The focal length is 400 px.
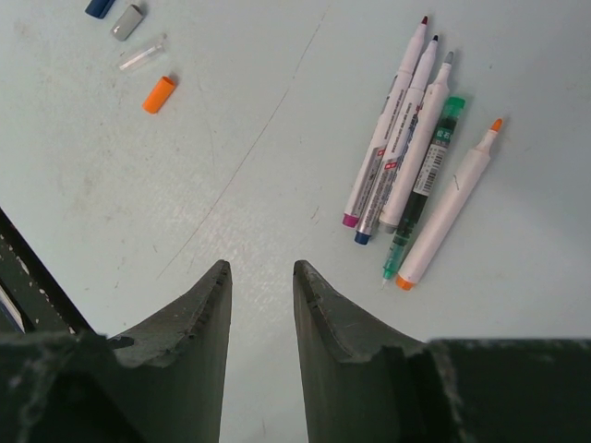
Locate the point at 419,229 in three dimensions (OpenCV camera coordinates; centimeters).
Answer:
(7.6, 0.5, 25.3)

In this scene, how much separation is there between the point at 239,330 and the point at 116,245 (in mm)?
138

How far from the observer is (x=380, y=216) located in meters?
0.255

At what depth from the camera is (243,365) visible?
12.12 inches

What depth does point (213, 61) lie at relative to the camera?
297 mm

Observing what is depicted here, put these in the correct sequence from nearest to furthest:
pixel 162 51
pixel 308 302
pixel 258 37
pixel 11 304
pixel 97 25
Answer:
pixel 308 302
pixel 258 37
pixel 162 51
pixel 97 25
pixel 11 304

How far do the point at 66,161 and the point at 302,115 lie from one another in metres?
0.237

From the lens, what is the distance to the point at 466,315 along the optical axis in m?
0.250

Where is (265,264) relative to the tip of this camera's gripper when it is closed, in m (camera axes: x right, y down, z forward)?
(-0.010, 0.014, 0.146)

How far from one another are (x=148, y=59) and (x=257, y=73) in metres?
0.103

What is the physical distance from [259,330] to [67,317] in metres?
0.213

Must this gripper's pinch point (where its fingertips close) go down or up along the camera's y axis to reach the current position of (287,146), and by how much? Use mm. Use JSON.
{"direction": "up", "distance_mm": 71}

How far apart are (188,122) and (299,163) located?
100mm

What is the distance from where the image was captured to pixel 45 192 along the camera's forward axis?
0.373m

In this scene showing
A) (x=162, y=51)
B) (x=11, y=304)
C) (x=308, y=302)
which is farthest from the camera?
(x=11, y=304)

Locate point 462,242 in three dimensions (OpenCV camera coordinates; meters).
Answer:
(0.100, 0.013, 0.247)

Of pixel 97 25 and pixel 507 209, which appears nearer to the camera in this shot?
pixel 507 209

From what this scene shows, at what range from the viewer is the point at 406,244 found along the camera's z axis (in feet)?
0.839

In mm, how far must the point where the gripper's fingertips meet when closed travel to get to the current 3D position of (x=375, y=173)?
134

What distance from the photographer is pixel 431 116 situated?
24.0 centimetres

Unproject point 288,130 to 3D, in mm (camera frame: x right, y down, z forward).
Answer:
(-6, -64, 281)

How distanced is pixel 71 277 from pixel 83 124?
147 millimetres

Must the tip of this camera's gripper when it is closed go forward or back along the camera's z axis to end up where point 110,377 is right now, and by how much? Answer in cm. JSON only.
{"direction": "back", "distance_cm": 10.8}

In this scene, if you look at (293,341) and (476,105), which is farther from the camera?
(293,341)

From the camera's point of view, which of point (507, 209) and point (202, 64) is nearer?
point (507, 209)

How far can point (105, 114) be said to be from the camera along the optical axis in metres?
0.338

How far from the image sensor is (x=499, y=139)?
0.777ft
